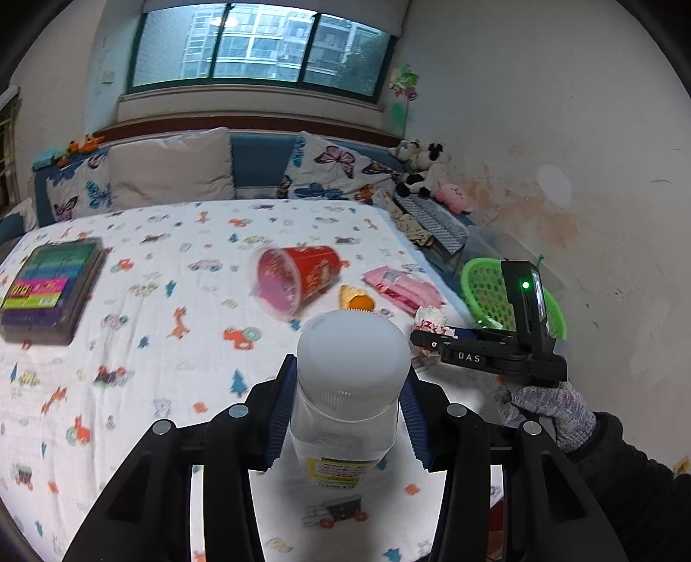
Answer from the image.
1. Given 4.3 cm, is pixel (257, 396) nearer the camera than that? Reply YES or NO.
NO.
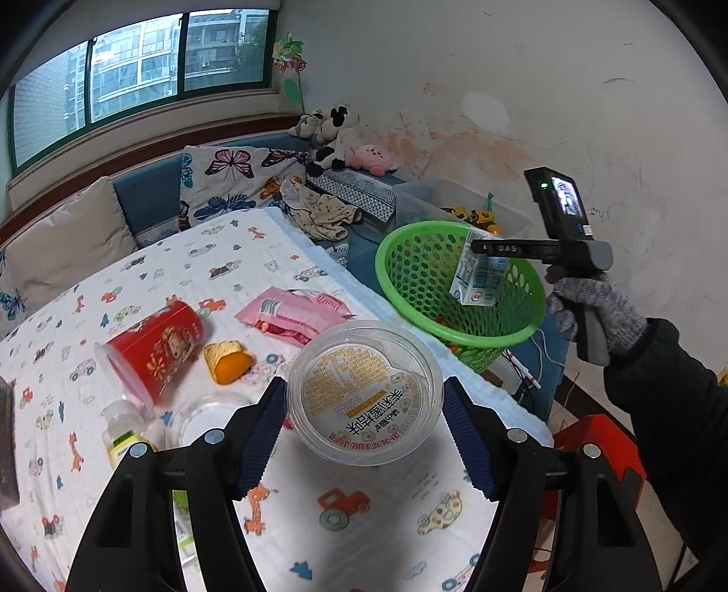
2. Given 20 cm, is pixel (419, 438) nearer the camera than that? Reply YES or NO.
YES.
